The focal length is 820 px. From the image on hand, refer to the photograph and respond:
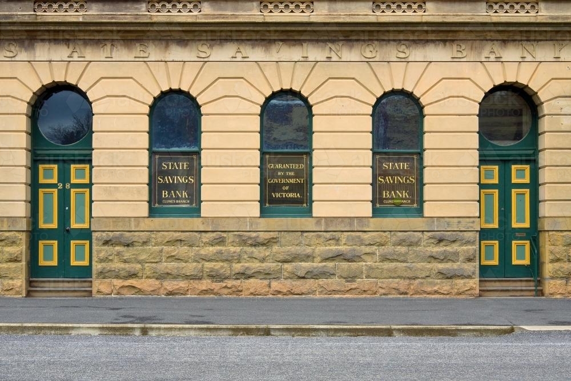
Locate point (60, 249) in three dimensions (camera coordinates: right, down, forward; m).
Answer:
(-5.14, 1.36, 18.64)

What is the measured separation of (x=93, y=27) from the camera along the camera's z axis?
18016 millimetres

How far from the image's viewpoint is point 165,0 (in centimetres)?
1817

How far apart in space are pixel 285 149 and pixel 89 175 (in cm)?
451

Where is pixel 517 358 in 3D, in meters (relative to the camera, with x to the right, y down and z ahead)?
(3.00, 2.17, 10.55)

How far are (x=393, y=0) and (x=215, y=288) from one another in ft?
24.7

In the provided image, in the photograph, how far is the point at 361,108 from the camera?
718 inches

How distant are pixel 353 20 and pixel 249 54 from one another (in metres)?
2.44

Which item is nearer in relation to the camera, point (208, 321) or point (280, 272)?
point (208, 321)

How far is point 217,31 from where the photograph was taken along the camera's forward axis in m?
18.2

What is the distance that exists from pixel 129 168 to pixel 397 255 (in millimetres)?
6269

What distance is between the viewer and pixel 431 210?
1828 centimetres

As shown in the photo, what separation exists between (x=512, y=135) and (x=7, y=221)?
38.0 ft

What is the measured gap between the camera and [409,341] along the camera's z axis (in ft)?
40.2

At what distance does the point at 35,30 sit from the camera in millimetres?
18062

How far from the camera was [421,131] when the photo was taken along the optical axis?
60.7 ft

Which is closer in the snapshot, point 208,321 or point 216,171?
point 208,321

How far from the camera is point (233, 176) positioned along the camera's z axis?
59.6ft

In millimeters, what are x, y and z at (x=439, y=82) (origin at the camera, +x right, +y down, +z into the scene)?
(3460, -2427, 18359)

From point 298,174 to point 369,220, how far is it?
1.91 m
